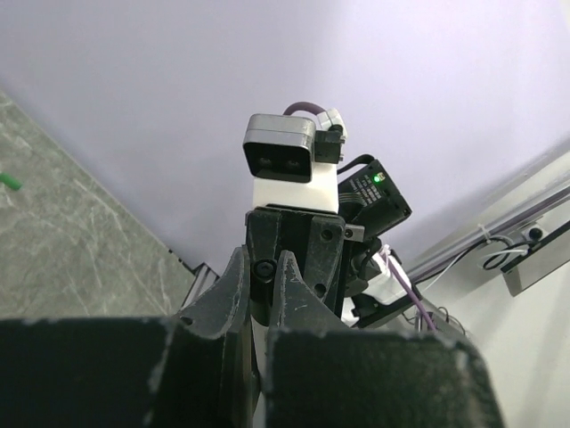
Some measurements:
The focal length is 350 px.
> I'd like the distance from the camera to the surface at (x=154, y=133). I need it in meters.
Around 0.700 metres
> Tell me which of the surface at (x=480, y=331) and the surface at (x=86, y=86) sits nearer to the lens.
The surface at (x=86, y=86)
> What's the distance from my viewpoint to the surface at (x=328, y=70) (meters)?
Around 0.643 metres
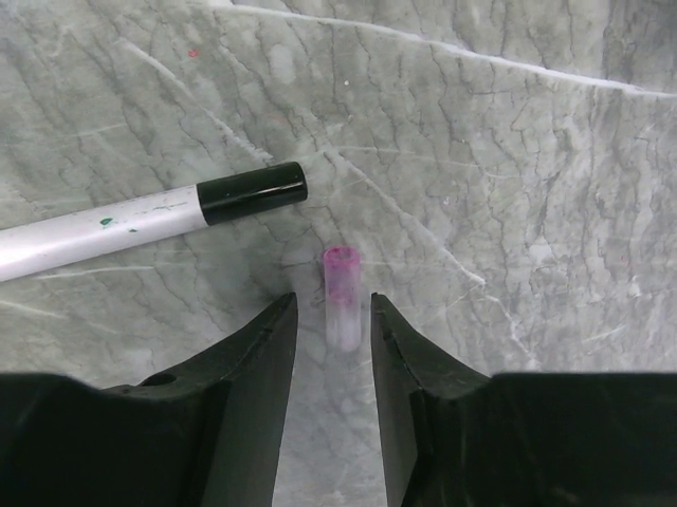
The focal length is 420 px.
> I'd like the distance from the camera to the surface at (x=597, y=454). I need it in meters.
Around 0.030 metres
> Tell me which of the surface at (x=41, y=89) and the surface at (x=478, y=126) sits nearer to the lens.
The surface at (x=41, y=89)
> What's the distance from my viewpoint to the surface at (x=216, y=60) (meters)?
Around 0.108 metres
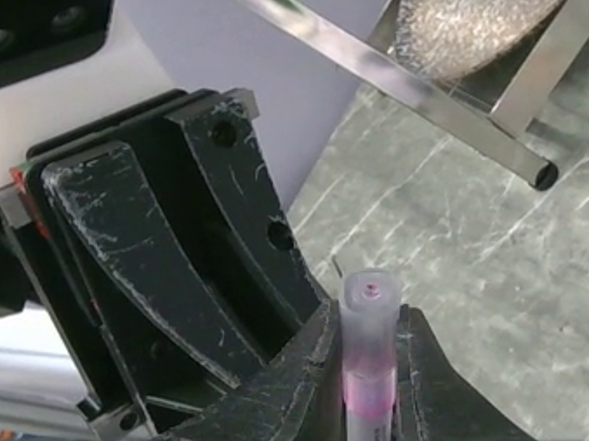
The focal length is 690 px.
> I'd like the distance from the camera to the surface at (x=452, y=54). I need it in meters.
Around 0.551 metres
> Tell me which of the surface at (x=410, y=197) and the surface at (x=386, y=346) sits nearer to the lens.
The surface at (x=386, y=346)
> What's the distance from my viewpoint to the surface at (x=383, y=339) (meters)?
Around 0.137 metres
